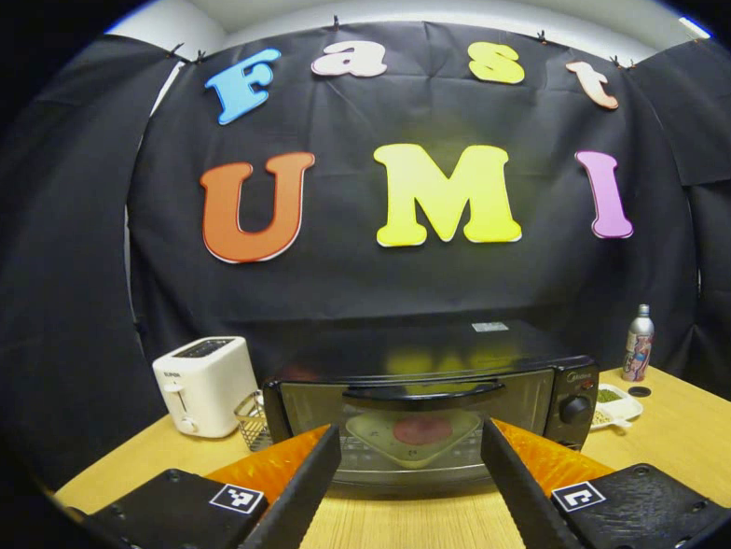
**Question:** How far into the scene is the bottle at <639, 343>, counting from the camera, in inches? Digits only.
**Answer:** 17.2

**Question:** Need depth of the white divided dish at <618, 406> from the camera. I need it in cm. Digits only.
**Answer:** 32.3

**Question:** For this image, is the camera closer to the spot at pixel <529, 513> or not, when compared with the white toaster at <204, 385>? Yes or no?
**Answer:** yes

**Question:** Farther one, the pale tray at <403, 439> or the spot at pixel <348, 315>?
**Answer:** spot at pixel <348, 315>

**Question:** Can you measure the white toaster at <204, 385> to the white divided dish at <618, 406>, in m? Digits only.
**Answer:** 0.696

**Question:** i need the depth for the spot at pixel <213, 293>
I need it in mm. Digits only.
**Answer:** 714

